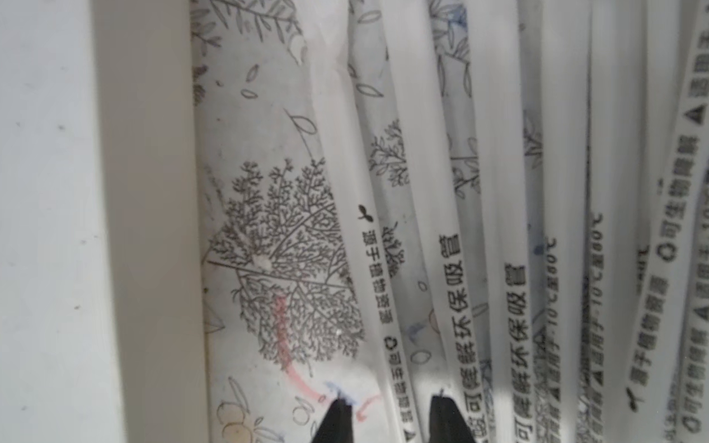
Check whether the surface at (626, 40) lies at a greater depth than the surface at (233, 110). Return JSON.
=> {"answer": false}
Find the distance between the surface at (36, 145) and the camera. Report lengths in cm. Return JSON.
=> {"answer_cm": 11.5}
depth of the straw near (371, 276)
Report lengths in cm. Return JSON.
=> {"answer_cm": 11.2}
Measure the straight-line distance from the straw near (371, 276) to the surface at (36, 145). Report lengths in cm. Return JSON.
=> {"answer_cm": 10.1}
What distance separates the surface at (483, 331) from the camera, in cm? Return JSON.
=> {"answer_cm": 11.2}
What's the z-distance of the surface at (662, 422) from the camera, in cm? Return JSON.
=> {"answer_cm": 9.2}
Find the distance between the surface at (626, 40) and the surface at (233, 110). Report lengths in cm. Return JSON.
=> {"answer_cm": 10.5}
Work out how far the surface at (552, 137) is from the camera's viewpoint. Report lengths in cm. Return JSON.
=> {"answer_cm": 9.3}
